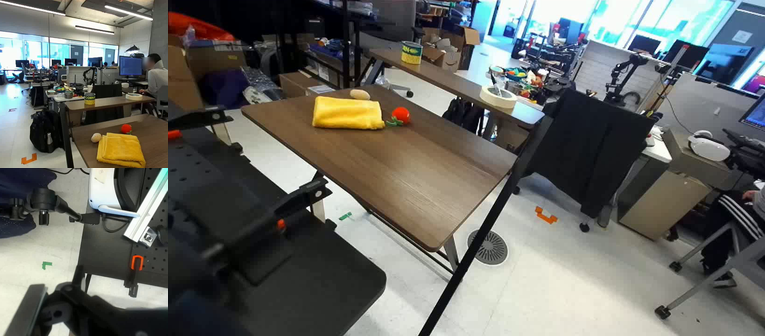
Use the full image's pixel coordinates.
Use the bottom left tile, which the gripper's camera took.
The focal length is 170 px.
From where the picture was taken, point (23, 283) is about one hundred forty centimetres away.
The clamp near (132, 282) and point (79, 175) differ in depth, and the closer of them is the clamp near (132, 282).
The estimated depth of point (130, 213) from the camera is forty-three centimetres.
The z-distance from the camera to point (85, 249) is fifty centimetres.
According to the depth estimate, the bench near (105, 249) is forty-nine centimetres from the camera.
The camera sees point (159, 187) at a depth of forty-four centimetres.
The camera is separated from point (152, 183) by forty-six centimetres.
